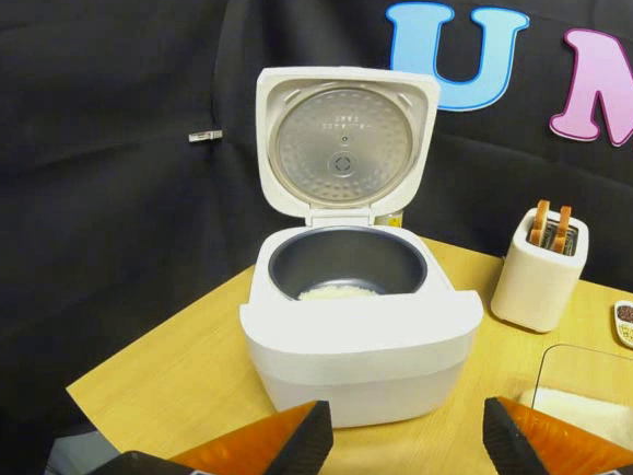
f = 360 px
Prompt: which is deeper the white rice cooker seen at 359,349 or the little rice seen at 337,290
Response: the little rice

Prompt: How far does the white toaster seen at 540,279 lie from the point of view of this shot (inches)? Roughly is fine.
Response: 17 inches

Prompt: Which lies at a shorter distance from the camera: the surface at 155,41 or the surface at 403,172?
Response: the surface at 403,172

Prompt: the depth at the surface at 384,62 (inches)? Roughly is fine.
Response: 29 inches

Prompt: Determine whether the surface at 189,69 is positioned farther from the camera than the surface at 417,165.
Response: yes

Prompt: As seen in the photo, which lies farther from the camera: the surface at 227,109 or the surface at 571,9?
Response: the surface at 227,109

